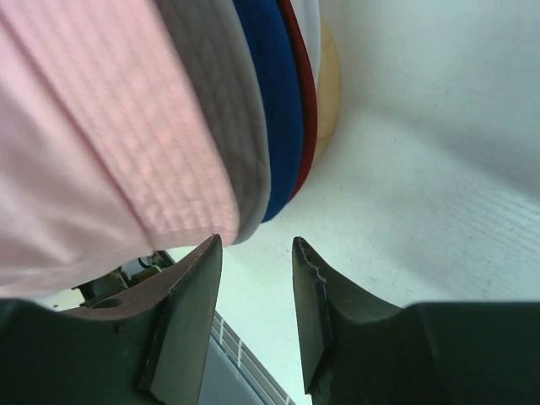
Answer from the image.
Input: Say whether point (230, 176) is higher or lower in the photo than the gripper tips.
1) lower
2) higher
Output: 2) higher
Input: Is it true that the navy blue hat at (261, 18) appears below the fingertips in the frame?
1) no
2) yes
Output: 1) no
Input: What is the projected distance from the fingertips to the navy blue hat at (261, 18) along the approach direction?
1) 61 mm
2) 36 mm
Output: 1) 61 mm
